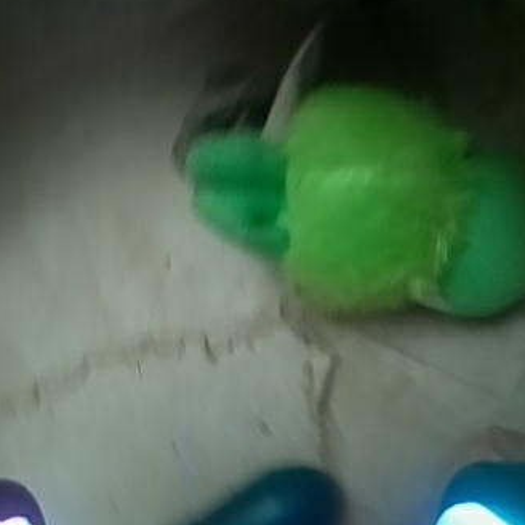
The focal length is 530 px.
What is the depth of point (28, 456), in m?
0.151
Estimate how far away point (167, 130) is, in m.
0.149
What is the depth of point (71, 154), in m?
0.154
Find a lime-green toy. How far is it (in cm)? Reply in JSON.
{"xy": [375, 205], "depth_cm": 9.3}
